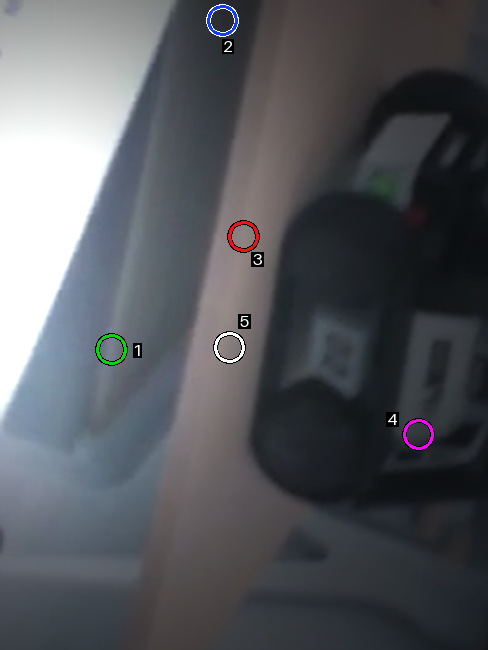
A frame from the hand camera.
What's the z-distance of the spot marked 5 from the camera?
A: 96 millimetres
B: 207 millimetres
B: 207 millimetres

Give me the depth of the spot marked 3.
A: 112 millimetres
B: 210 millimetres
B: 210 millimetres

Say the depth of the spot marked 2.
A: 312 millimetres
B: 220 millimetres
B: 220 millimetres

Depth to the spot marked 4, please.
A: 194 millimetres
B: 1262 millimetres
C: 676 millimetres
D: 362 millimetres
A: 194 millimetres

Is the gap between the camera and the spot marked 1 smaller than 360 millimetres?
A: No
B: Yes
B: Yes

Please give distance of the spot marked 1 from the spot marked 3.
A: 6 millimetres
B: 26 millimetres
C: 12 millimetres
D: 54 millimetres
B: 26 millimetres

